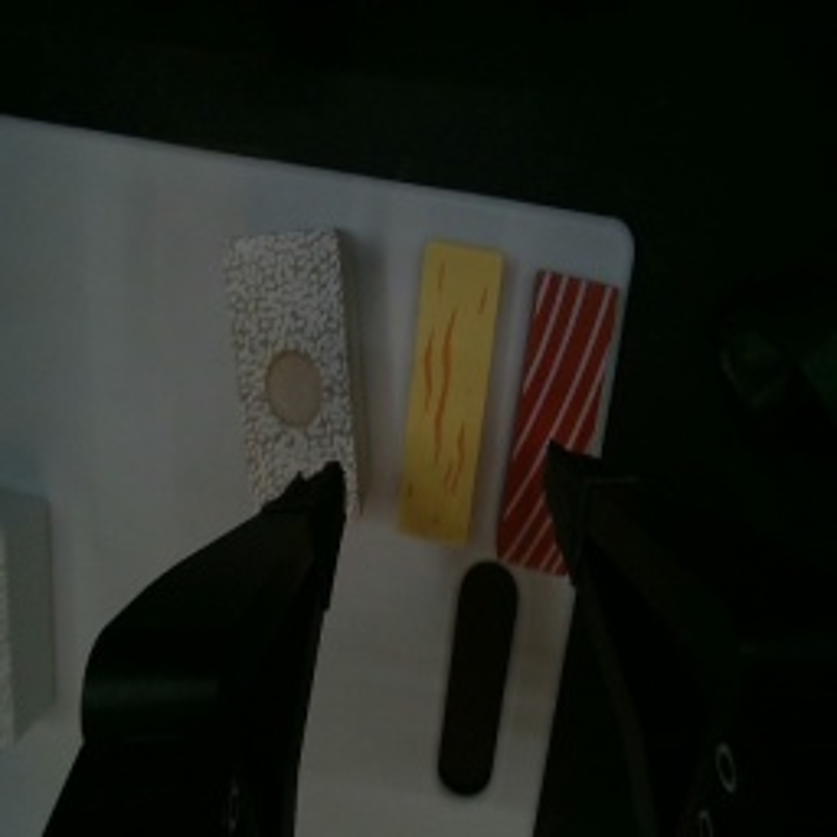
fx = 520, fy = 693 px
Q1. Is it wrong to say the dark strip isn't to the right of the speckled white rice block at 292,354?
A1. yes

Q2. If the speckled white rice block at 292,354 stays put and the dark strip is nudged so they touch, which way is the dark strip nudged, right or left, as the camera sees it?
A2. left

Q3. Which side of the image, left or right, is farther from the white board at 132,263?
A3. right

